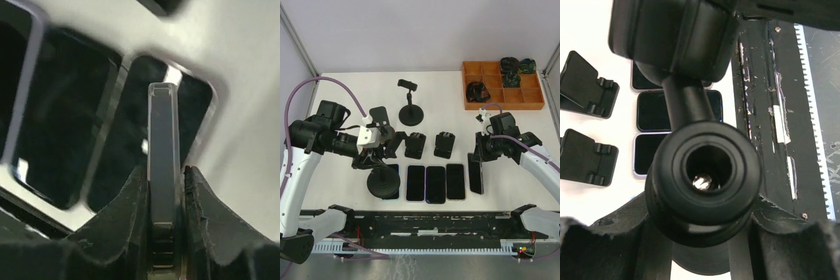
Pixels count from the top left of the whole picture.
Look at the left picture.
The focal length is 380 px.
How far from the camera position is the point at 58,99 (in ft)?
1.03

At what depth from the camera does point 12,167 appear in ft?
1.18

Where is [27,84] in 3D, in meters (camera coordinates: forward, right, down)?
(0.325, -0.093, -0.047)

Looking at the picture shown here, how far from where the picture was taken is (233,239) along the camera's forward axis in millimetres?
76

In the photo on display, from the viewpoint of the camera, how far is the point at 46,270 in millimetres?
35

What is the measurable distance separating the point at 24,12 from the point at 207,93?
0.16 meters

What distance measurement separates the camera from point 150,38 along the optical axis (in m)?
0.28

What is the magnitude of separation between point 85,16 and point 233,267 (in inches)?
11.00

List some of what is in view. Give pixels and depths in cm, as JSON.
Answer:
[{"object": "phone", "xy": [163, 125], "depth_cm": 13.4}]

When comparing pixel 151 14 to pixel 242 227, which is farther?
pixel 151 14

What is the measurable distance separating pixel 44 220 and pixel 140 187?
0.919 feet

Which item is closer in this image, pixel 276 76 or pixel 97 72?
pixel 276 76

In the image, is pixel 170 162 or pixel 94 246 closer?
pixel 94 246

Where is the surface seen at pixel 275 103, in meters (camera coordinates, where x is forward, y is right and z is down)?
(0.249, 0.092, -0.025)

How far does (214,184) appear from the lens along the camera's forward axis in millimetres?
284

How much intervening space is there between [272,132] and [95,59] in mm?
142

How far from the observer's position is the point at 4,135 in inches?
13.81

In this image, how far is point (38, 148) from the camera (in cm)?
33.8
